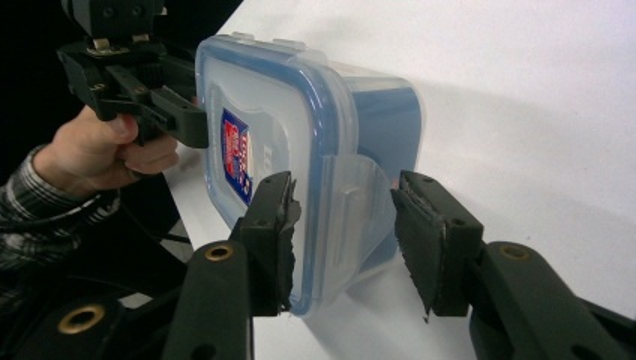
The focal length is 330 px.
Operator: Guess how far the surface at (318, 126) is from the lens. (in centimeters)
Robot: 8.5
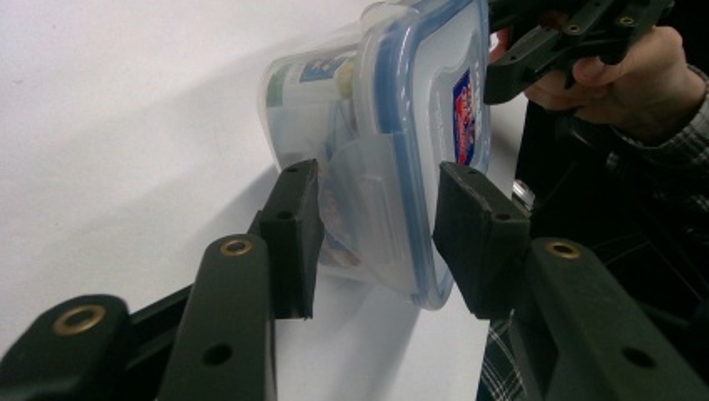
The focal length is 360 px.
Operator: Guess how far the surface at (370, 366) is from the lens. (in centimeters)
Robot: 13.4
